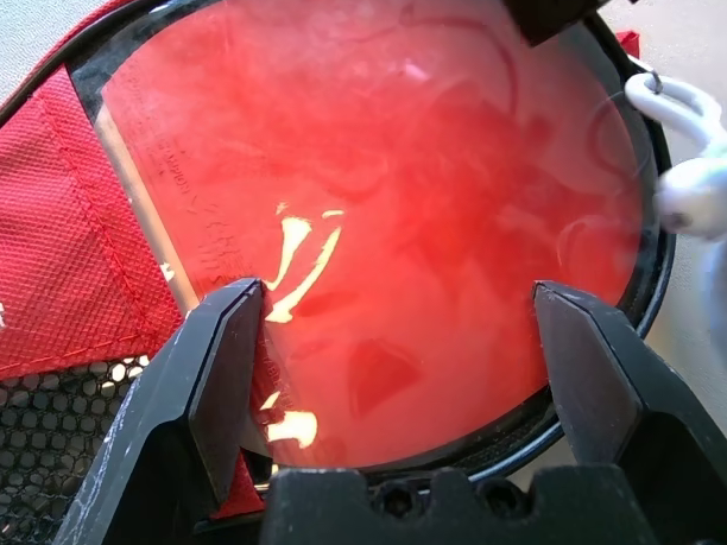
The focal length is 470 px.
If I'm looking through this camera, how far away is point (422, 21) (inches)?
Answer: Roughly 5.5 inches
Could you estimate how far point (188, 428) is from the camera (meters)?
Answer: Roughly 0.072 meters
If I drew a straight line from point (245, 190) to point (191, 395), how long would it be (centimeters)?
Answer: Roughly 6.1 centimeters
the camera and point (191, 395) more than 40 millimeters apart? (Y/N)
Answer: Y
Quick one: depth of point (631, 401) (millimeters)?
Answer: Roughly 75 millimeters
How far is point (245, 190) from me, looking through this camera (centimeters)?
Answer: Roughly 12.1 centimeters
